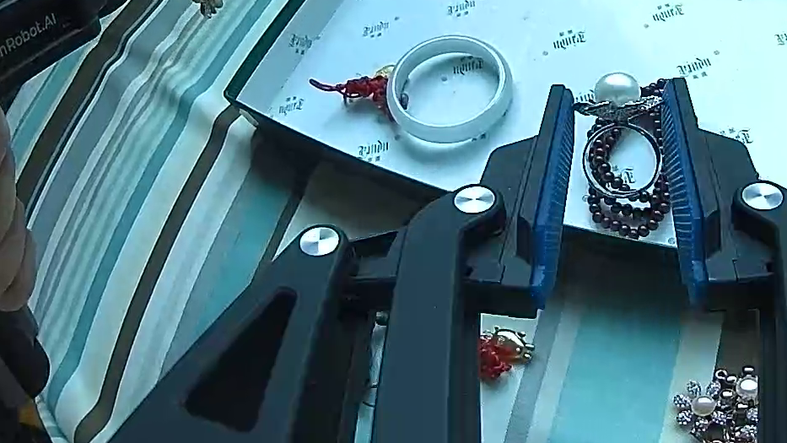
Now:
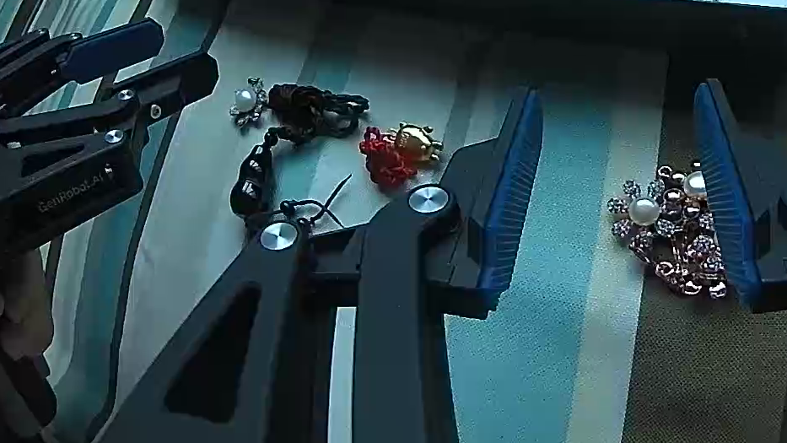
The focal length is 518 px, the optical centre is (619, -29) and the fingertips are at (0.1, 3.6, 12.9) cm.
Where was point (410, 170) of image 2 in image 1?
[506, 365]
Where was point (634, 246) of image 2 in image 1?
[693, 431]
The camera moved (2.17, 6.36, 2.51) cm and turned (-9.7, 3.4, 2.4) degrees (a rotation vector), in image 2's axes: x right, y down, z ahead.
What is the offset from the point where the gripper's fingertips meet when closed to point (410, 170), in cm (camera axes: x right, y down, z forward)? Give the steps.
Match in image 1: (506, 365)
Lens distortion: noticeable, but triangulation still works here
Corrected for the turn = (506, 365) rotated by (9.7, -3.4, -2.4) degrees = (500, 250)
Shift in x = 500 − 410 = 90 px
Pixels from centre = 500 − 619 = -119 px
Depth = (focal length × move right − pixels from centre × move ahead) ÷ shift = (518 × 2.17 − (-119) × 2.51) ÷ 90 = (1124.06 − (-298.69)) ÷ 90 = 1422.75 ÷ 90 = 15.8 cm
Right of the camera ≈ -7.2 cm
Down from the camera ≈ 6.8 cm
From the fingertips = (right, down, depth) − fingertips = (-7.2, 6.8, 15.8) − (0.1, 3.6, 12.9) = (-7.3, 3.2, 2.9) cm
Between the fingers? no
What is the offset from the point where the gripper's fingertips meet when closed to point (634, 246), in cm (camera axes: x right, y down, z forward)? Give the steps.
Match in image 1: (693, 431)
Lens distortion: too large to triangulate
Estimated depth ≈ 13.7 cm
Right of the camera ≈ 0.5 cm
Down from the camera ≈ 8.1 cm
From the fingertips = (right, down, depth) − fingertips = (0.5, 8.1, 13.7) − (0.1, 3.6, 12.9) = (0.4, 4.5, 0.8) cm
Between the fingers? no
